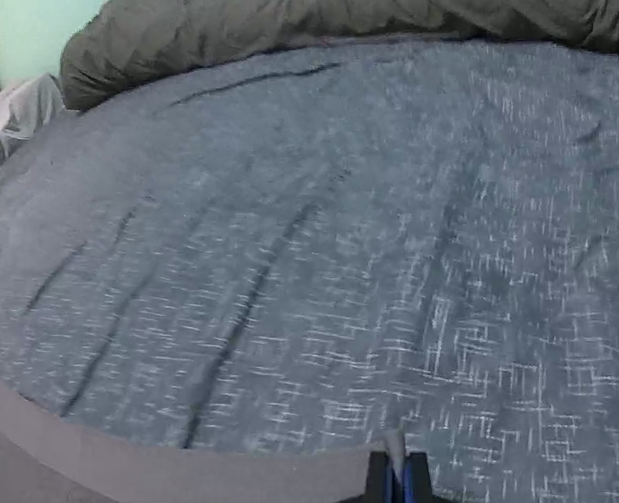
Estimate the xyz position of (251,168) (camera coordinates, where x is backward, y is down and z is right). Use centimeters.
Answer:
(-41.8, -8.2, -5.8)

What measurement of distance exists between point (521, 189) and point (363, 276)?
0.140 meters

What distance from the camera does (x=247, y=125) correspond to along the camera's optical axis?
0.510 meters

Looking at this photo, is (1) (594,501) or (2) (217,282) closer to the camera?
(1) (594,501)

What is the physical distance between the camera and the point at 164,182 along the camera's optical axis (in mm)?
453

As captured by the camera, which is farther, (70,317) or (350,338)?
(70,317)

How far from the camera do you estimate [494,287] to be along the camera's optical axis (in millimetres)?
231

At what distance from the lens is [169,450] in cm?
19.4

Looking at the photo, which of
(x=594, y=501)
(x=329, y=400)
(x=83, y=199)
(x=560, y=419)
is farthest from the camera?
(x=83, y=199)

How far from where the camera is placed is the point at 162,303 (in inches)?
11.76

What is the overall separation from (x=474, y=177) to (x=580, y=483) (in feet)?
0.785

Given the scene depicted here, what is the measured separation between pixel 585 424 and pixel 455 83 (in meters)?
0.426

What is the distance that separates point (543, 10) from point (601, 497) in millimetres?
640

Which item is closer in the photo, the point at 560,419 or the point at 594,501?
the point at 594,501

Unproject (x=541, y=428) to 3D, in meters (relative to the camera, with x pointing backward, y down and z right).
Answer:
(-0.161, 0.077, 0.103)

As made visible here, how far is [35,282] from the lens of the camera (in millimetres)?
395

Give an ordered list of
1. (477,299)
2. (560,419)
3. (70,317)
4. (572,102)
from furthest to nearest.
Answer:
(572,102)
(70,317)
(477,299)
(560,419)

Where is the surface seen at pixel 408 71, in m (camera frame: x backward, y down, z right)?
(-0.531, -0.244, 0.117)

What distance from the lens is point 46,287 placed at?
380 millimetres

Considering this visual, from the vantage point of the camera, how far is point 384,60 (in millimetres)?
585

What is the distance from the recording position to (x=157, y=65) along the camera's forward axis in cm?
82.8

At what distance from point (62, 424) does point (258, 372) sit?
14.0 cm

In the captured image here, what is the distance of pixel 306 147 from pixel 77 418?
0.311 metres
